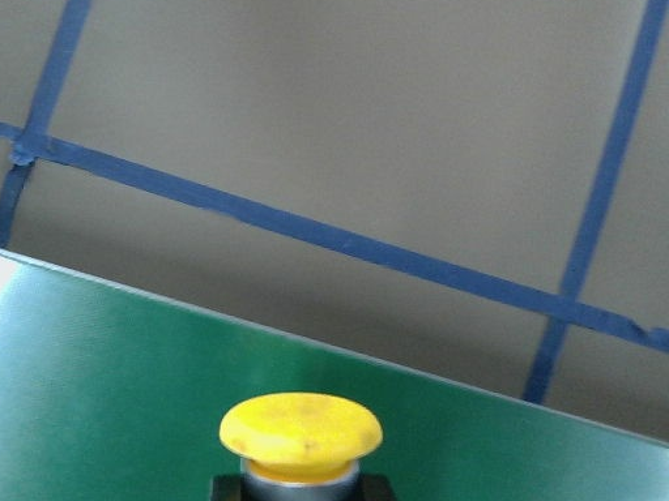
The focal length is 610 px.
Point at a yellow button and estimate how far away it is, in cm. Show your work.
Pixel: (295, 437)
Edge pixels: (220, 438), (380, 438)
Apparent size = 380 - 220 = 160 px
Actual size ≈ 3.9 cm
Distance from the camera = focal length * actual size / apparent size = 610 * 3.9 / 160 = 14.9 cm
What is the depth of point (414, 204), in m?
0.27
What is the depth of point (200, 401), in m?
0.20
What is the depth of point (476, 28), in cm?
26.3
